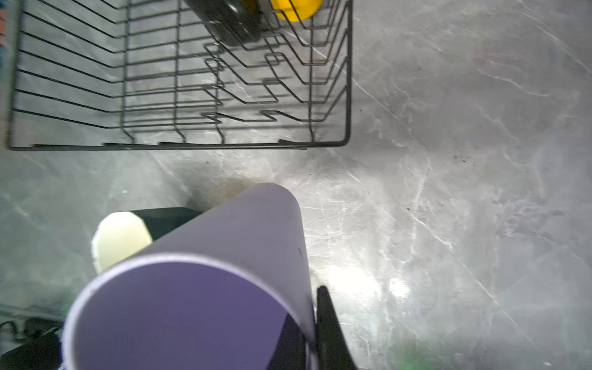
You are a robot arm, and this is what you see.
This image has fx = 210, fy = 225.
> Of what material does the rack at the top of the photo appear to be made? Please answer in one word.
Metal
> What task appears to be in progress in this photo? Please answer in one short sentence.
The gripper appears to be moving a purple cup near a wire rack.
> How far back from the lens is the surface at (278, 157)?
Approx. 320 mm
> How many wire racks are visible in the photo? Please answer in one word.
One
> Verify: the lilac tumbler at (224, 256) has smaller depth from the camera than the surface at (359, 191).
Yes
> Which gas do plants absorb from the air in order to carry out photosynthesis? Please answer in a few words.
Carbon dioxide
